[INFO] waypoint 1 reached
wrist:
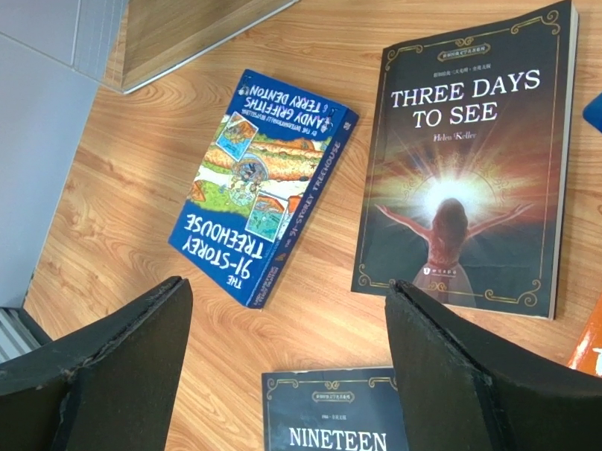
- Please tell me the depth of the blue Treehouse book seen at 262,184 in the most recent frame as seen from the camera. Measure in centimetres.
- About 44.4 centimetres.
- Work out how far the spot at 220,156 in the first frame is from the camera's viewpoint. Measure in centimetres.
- Depth: 48.0 centimetres.
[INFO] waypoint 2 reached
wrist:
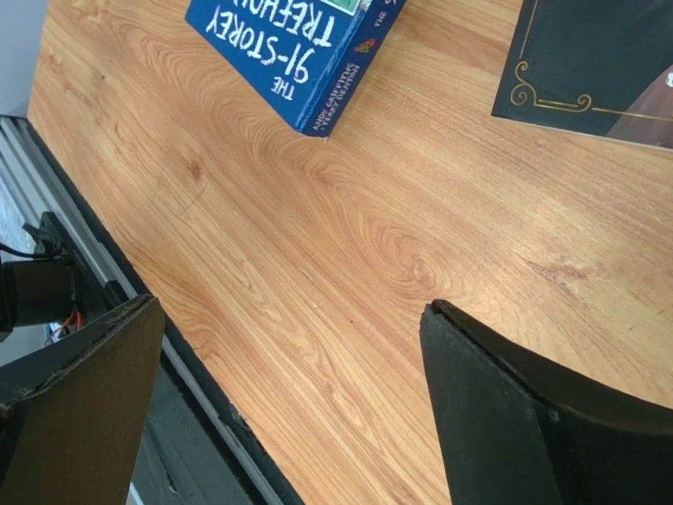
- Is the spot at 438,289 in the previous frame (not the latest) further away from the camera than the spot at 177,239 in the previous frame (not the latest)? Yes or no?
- No.
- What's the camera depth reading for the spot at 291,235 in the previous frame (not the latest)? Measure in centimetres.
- Maybe 42.9 centimetres.
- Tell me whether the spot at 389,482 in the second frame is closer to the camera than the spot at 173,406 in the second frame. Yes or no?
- Yes.
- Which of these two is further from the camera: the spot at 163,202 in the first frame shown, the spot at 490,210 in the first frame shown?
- the spot at 163,202 in the first frame shown
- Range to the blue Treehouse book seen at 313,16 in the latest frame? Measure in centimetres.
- 28.1 centimetres.
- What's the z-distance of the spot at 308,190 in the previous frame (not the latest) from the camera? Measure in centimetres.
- Around 41.7 centimetres.
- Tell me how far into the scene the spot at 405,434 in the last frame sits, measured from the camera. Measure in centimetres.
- Around 28.5 centimetres.
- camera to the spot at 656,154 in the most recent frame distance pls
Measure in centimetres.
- 20.8 centimetres or so.
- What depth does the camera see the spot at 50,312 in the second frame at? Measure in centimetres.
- I'd say 50.0 centimetres.
